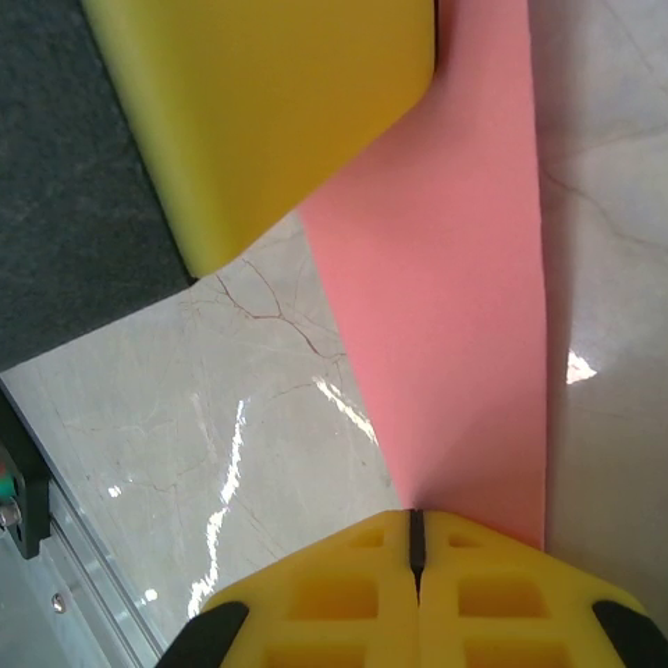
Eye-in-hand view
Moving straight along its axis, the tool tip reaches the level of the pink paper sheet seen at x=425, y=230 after 10 millimeters.
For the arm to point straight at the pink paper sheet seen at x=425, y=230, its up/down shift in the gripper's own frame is 51 millimeters up.
